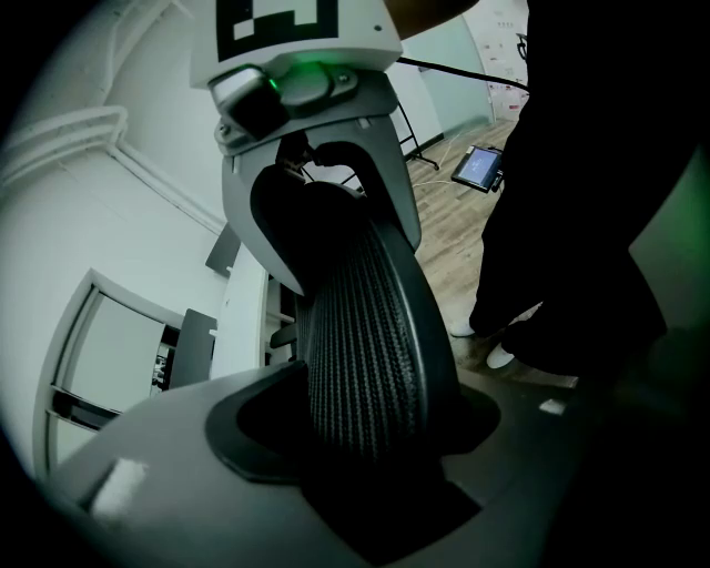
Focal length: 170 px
Query: Pixel 423,151 — depth?
Result: 74.5 inches
Query: From this vantage point, how far off is pixel 220,365?
Result: 30.6 inches
Query: I'm trying to figure out if pixel 226,275 or pixel 243,193 is closer to the camera. Which?
Result: Pixel 243,193
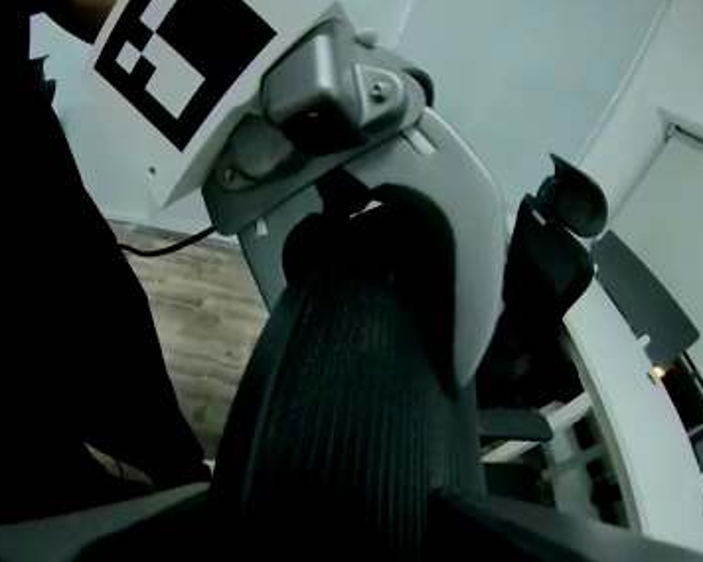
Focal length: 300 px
Query: Pixel 445,168 — depth?
Result: 3.9 inches
Query: From this vantage point, how far off is pixel 235,318?
Result: 55.9 inches
Query: I'm trying to figure out if pixel 198,338 or pixel 180,235 is closer to the camera. Which?
Result: Pixel 198,338
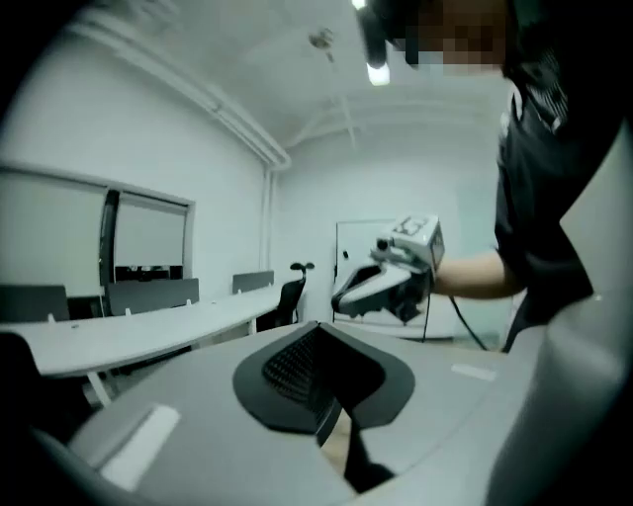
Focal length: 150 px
Query: Pixel 404,171 — depth?
Result: 79.2 inches
Query: From this vantage point, how far off is pixel 375,123?
Result: 72.2 inches
Query: I'm trying to figure out if pixel 325,284 or pixel 191,223 is closer to the camera. Which?
Result: Pixel 191,223
